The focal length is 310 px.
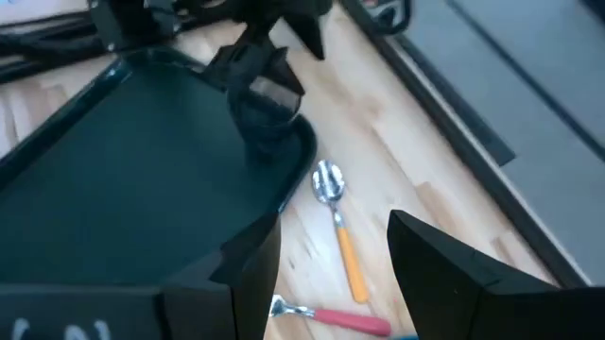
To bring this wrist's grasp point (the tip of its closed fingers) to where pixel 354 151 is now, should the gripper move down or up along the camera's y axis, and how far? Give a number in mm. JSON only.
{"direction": "up", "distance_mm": 50}

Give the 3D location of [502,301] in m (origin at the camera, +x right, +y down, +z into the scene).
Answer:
(0.034, 0.022, 0.052)

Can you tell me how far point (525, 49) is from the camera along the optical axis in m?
1.909

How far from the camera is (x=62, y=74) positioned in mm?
482

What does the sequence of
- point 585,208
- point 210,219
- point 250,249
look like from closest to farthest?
point 250,249, point 210,219, point 585,208

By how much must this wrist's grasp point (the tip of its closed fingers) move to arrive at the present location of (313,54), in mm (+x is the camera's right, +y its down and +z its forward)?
(-2, -161, 260)

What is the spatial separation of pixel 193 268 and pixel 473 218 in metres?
0.462

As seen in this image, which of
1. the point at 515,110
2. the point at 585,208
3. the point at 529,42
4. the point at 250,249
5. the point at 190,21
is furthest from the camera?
the point at 529,42

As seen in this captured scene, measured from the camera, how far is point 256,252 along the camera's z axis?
0.073m

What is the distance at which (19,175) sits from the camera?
0.409 metres

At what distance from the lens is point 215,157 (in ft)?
1.462

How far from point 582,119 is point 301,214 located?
2.035 metres

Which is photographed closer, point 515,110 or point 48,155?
point 48,155

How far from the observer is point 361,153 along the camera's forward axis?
471 mm

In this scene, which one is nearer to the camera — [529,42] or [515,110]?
[515,110]

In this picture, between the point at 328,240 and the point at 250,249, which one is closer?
the point at 250,249

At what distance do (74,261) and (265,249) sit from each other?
1.348ft

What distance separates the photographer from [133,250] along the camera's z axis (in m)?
0.383

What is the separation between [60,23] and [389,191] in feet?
1.985

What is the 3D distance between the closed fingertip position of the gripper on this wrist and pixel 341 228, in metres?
0.312

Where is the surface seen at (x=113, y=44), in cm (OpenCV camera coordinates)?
(-30.6, -20.3, 48.2)

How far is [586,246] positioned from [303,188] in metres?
1.581

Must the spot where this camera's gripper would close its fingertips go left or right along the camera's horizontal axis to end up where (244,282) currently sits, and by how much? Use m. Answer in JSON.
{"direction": "left", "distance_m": 0.024}

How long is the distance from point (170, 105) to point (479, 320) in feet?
1.647

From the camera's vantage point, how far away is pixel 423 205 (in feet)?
1.456

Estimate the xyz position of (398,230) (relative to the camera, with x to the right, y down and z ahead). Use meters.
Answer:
(0.028, 0.018, 0.094)

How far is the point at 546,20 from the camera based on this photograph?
2047mm
